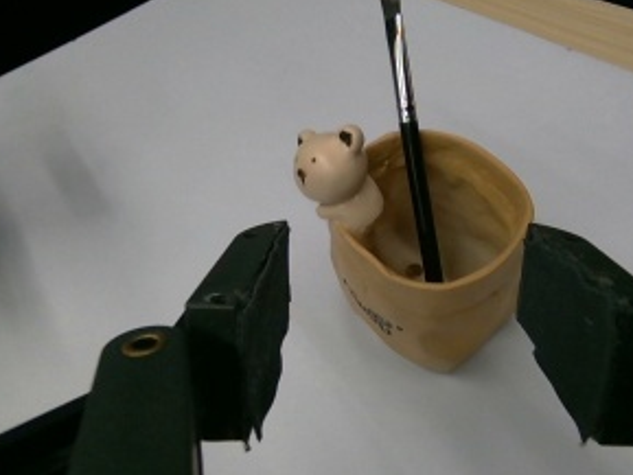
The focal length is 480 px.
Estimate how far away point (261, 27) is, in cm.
43.2
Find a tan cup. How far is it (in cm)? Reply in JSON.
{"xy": [434, 320], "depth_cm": 16.8}
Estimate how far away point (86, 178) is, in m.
0.346
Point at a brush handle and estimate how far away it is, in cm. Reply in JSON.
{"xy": [412, 145], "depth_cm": 18.8}
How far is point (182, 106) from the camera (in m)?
0.378
